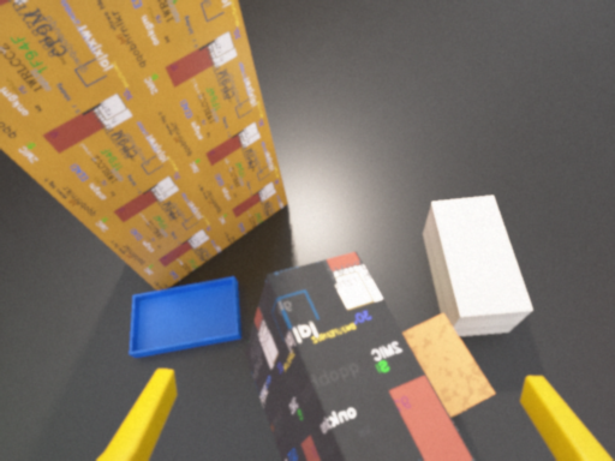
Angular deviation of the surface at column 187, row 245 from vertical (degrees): 0
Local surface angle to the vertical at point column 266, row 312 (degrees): 20
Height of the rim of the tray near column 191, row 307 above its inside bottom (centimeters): 0.8
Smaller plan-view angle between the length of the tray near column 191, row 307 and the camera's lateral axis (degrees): 9
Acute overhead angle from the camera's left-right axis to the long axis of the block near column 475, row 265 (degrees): 87
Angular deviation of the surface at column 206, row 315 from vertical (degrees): 90
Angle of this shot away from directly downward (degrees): 31
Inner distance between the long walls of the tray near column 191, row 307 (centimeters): 3.9
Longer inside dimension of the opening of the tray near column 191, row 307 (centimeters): 7.1
